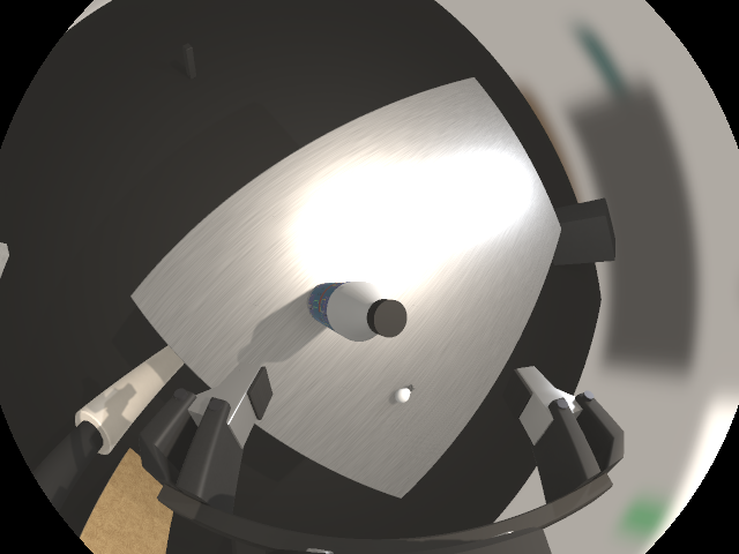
For alignment with the bulb seen at [403, 394], how should the TCP move sideways and vertically in the tool frame? That's 1.8 in right and 10.0 in down.
Which is closer to the manipulator's fingertips, the surface at [285, 217] or the bottle seen at [356, 311]? The answer is the bottle seen at [356, 311].
Is the surface at [345, 137] positioned less than 30 in from the arm's fingertips? Reply YES or NO. YES
